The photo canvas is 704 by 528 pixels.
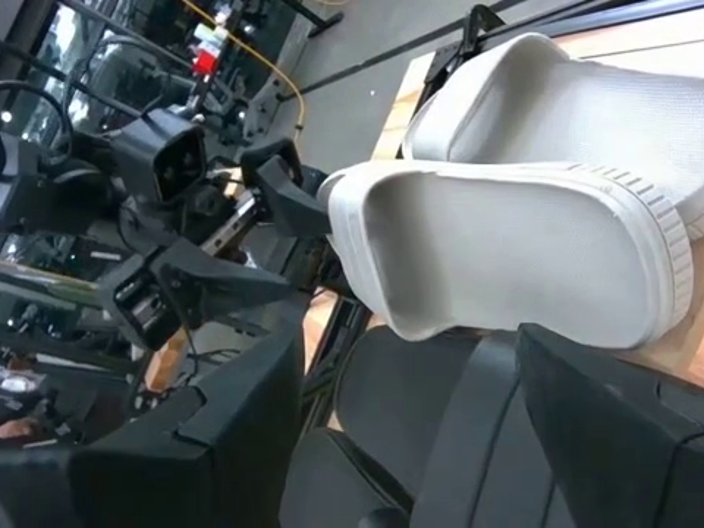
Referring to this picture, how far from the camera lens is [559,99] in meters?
0.275

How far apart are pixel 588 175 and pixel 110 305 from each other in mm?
258

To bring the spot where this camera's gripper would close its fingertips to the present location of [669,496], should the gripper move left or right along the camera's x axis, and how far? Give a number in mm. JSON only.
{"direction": "right", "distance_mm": 24}

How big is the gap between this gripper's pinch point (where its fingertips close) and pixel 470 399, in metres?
0.103

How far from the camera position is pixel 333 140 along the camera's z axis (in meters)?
3.291

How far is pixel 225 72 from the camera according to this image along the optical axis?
4148 mm

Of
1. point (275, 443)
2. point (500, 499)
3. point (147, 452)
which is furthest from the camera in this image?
point (500, 499)

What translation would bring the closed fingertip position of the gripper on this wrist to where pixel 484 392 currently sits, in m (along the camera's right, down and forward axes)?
(0.038, 0.035, 0.085)

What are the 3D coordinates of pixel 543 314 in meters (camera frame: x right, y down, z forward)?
(0.089, 0.024, 0.218)

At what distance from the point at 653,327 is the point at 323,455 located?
231 millimetres

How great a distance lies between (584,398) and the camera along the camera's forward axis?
76 mm

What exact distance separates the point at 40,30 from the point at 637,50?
202.60 inches

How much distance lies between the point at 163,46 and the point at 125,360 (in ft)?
11.339

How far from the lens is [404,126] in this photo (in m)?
0.763

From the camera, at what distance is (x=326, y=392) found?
0.654m

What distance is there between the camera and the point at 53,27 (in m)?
4.164

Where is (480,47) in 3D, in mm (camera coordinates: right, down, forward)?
(179, -301, 649)

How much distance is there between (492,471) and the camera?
0.179 metres

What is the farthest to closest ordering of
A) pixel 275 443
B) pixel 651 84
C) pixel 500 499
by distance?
pixel 651 84 > pixel 500 499 > pixel 275 443

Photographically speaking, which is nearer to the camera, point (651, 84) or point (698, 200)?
point (698, 200)

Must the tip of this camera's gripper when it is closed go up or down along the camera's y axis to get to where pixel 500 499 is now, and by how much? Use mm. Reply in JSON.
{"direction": "down", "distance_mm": 69}

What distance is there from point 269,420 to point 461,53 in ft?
2.269

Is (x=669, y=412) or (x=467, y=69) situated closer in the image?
(x=669, y=412)

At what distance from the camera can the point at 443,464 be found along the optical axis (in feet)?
0.637

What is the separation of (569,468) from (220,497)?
0.193 ft

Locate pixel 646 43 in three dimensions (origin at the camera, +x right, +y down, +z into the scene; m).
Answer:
(0.172, -0.129, 0.266)

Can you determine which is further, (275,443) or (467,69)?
(467,69)
